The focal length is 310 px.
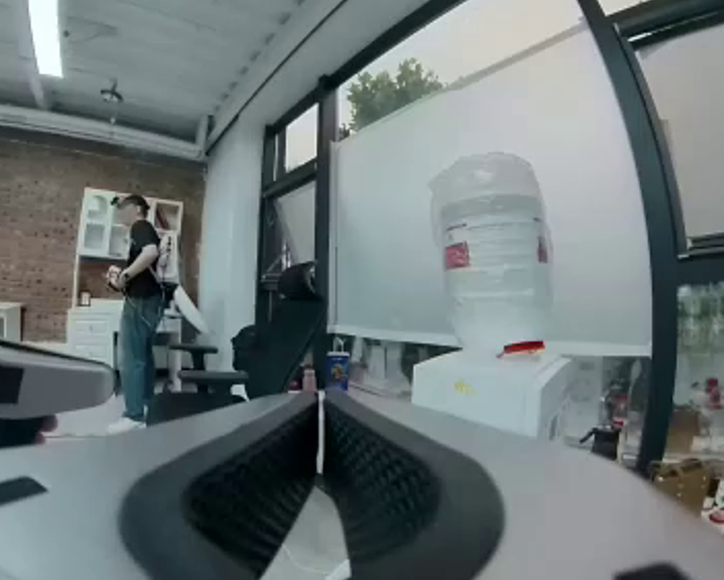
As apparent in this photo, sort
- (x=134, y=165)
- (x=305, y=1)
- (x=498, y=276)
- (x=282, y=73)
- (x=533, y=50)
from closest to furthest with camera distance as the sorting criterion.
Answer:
1. (x=498, y=276)
2. (x=533, y=50)
3. (x=305, y=1)
4. (x=282, y=73)
5. (x=134, y=165)

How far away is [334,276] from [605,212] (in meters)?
1.50

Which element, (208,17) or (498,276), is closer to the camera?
(498,276)

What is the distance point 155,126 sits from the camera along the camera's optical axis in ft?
9.11

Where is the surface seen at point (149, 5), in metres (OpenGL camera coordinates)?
(-1.411, 1.900, -1.248)

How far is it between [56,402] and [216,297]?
115.58 inches

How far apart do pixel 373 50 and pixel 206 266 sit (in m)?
2.62

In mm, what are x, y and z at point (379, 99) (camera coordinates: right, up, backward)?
(135, 1158, -1686)

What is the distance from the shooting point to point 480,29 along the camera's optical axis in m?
1.15

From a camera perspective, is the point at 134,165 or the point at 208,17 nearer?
the point at 208,17

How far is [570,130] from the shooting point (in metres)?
0.94

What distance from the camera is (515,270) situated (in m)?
0.63

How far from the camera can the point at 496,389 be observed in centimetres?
58.6

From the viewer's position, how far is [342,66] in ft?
6.13

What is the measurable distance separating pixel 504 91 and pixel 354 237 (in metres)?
1.12

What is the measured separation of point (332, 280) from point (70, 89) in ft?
10.62

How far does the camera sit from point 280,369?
1.26 metres

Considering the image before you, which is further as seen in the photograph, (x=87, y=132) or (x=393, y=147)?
(x=87, y=132)

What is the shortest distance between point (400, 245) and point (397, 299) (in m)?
0.28

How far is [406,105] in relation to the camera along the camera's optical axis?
150.6 centimetres

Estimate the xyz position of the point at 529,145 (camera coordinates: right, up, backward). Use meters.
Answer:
(0.668, 0.536, -1.065)

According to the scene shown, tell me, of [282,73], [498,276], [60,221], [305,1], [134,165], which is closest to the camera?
[498,276]

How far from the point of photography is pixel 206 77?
7.025ft
